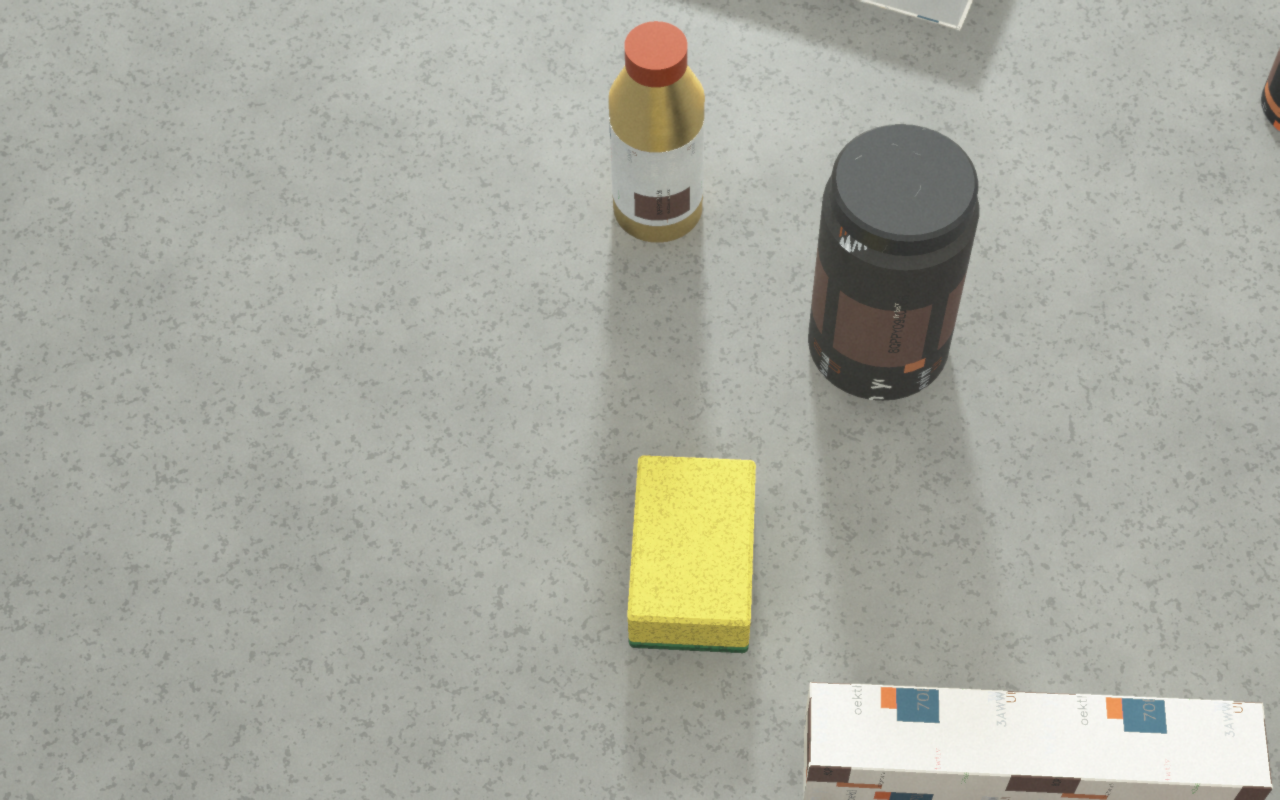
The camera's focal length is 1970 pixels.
1. gripper aperture needed for the sponge near x=692, y=554? Roughly is fine. Tell me briefly.
Looks like 5 centimeters.
2. Could you estimate how far the jar near x=892, y=260 is from the camera? Roughly is fine. Answer in a sentence.
I'd say 88 centimeters.
3. The jar near x=892, y=260 width? Roughly is fine. Tell me briefly.
About 7 centimeters, judging by the image.
4. What does the bottle near x=657, y=136 measure across? Roughly is fine. Tell me briefly.
Just about 5 centimeters.
5. Guess the length of the sponge near x=692, y=554. Roughly is fine. Answer in a sentence.
I make the sponge near x=692, y=554 about 9 centimeters.
